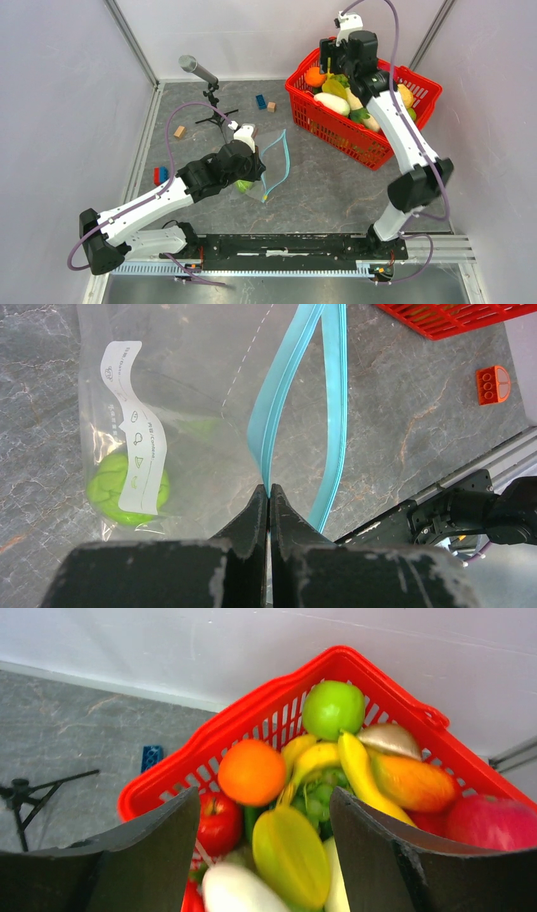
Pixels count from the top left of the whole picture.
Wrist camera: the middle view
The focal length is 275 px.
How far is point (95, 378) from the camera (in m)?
0.28
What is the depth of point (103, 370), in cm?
28.5
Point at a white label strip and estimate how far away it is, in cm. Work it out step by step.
Position in the image: (136, 427)
Edges: (125, 341), (147, 514)
Apparent size = sqrt((147 - 125)^2 + (514 - 341)^2) = 174 px
Real size: about 18.8 cm
Distance = focal length * real size / apparent size = 275 * 18.8 / 174 = 29.7 cm
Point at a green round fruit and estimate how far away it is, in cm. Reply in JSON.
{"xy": [114, 491], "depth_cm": 28.1}
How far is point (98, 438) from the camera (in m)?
0.28
